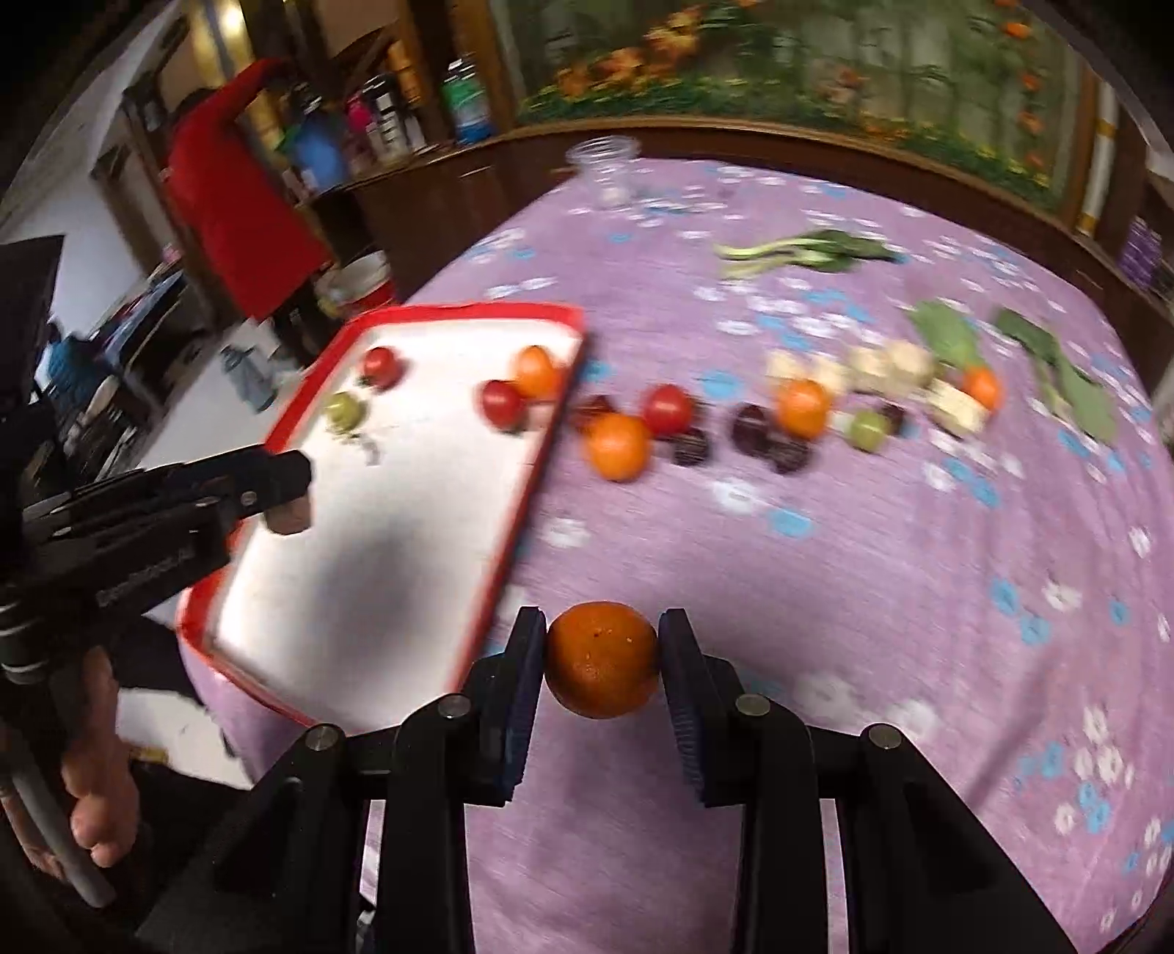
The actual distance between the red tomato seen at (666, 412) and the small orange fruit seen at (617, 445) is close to 37 mm.
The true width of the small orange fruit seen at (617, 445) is 35 mm.
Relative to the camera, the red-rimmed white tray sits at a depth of 215 mm.
